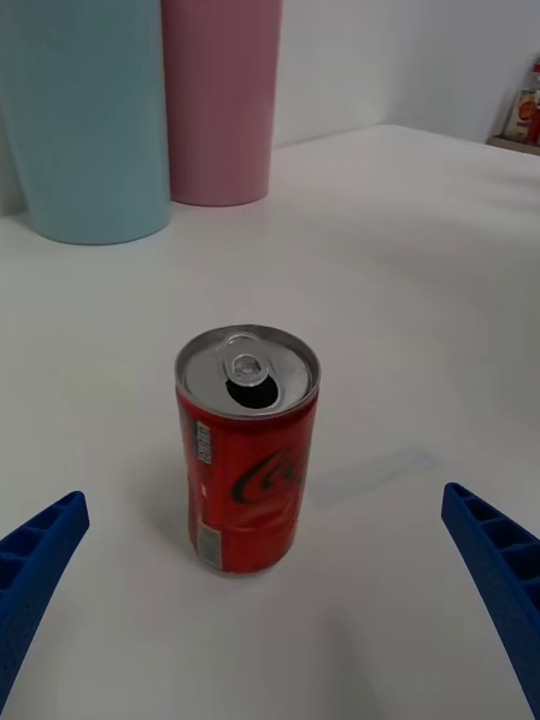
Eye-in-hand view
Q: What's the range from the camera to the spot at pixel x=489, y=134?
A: The camera is 1441 mm from the spot at pixel x=489, y=134.
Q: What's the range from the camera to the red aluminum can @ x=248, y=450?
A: The camera is 159 mm from the red aluminum can @ x=248, y=450.
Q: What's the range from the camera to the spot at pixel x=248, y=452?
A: The camera is 160 mm from the spot at pixel x=248, y=452.
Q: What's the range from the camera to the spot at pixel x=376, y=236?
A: The camera is 533 mm from the spot at pixel x=376, y=236.
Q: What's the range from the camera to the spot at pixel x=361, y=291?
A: The camera is 430 mm from the spot at pixel x=361, y=291.
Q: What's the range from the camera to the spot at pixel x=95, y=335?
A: The camera is 356 mm from the spot at pixel x=95, y=335.
